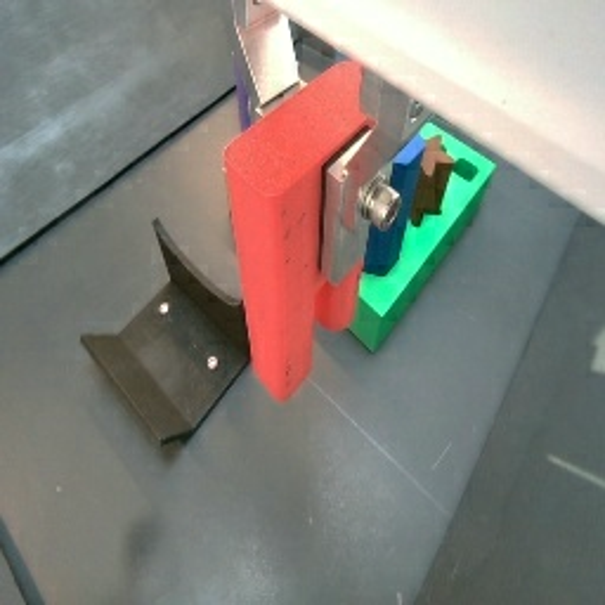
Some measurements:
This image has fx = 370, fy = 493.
Is the surface at (454, 547) more remote from the camera than the surface at (433, 154)? Reply YES or NO.
NO
Is the fixture at (161, 355) at less than 81 centimetres from the camera? Reply YES or NO.
YES
Is it the surface at (372, 521) or the surface at (471, 402) that's farther from the camera?
The more distant is the surface at (471, 402).
Which one is more in the foreground, the surface at (74, 263) or the green board at (407, 265)?
Closer: the green board at (407, 265)
Give me the range from the camera to the surface at (376, 528).
30.2 centimetres or so.
Checking: how far is the green board at (407, 265) from the fixture at (161, 355)?
Just about 25.2 centimetres.
depth from camera for the surface at (317, 488)
The depth is 31.7 centimetres.
